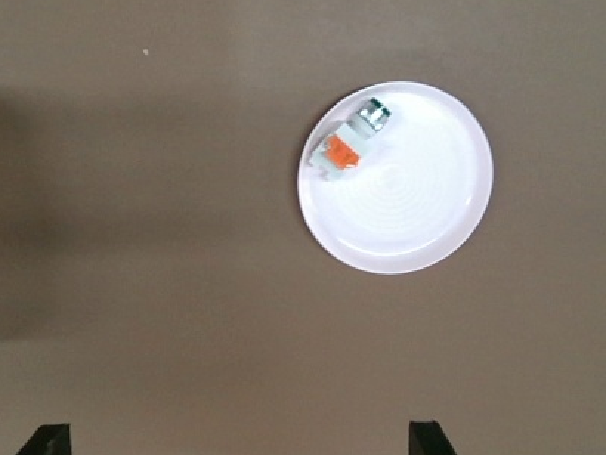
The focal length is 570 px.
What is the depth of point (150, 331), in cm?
59.1
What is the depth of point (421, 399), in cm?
61.8
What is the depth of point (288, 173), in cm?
55.2
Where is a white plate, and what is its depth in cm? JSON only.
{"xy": [401, 211], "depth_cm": 56.0}
